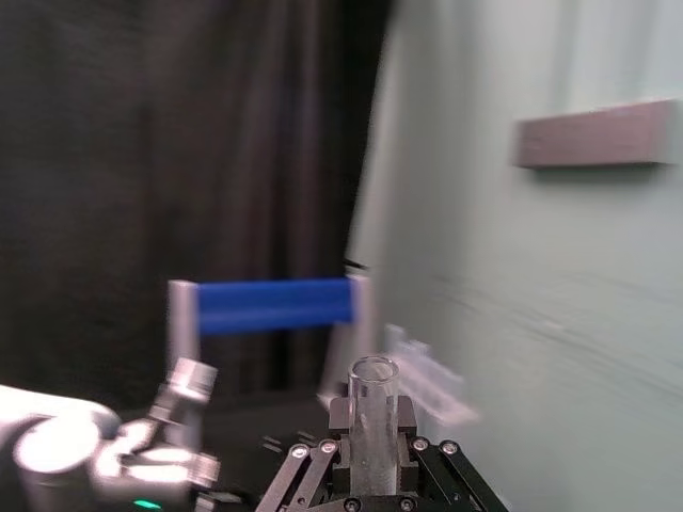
Input: Between pixel [70, 189] and the test tube at [372, 401], what's closest to the camera?
Output: the test tube at [372, 401]
Input: How far does pixel [35, 350] lie from the point of view of this shot?
Output: roughly 109.8 centimeters
Input: What's the camera depth reading for pixel [641, 386]?
Output: roughly 58.9 centimeters
Input: Would you say pixel [537, 430] is behind pixel [413, 337], depth-wise, from the camera's view?
Output: no
